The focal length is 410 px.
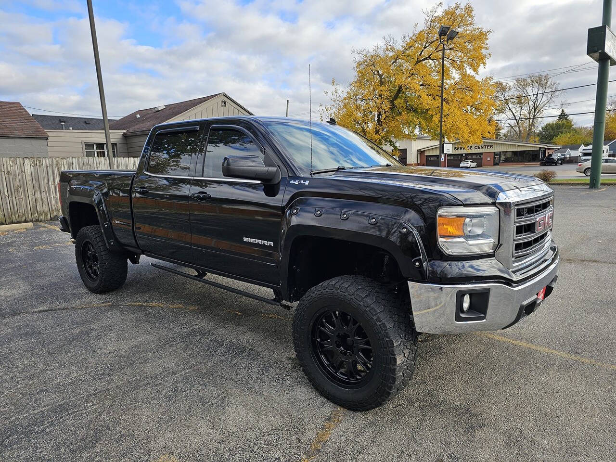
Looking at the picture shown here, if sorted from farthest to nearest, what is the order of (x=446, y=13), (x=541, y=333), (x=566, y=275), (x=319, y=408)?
(x=446, y=13) → (x=566, y=275) → (x=541, y=333) → (x=319, y=408)

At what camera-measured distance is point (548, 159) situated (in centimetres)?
5459

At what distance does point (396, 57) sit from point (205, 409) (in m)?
21.2

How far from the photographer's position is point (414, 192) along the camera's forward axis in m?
2.38

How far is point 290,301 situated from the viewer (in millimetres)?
3184

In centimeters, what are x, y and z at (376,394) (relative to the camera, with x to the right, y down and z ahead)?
(41, 100, 248)

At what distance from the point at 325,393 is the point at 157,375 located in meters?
1.32

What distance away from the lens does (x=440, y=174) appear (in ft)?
9.66

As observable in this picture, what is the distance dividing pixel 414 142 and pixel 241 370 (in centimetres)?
5640

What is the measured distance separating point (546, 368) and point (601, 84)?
58.9 ft

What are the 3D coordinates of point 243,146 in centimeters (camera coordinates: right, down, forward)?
(-54, -71, 341)

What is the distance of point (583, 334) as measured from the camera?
11.9 ft

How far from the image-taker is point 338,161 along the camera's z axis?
341 cm

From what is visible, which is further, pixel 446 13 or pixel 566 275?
pixel 446 13

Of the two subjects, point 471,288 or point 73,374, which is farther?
point 73,374

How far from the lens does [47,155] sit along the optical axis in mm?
18281

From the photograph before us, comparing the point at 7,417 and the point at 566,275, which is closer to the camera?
the point at 7,417

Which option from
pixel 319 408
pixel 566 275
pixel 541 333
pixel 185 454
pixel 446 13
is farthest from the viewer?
pixel 446 13

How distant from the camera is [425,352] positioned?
11.2 feet

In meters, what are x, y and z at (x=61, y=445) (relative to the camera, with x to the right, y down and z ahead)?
(-1.42, 1.24, 2.35)

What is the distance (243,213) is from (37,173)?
11.2m

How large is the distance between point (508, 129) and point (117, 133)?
2740 inches

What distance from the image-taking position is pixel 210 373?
3.12 meters
